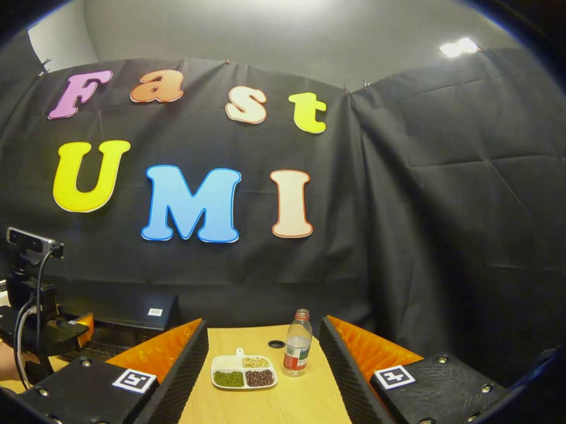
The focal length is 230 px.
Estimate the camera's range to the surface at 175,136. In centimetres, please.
Approx. 71.3 cm

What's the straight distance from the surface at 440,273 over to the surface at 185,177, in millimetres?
Approx. 923 mm

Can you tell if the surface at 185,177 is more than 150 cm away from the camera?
No

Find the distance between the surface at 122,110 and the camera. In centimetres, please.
Approx. 65.1 cm

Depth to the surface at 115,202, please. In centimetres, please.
Approx. 61.5 cm

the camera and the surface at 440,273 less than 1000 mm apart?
Yes

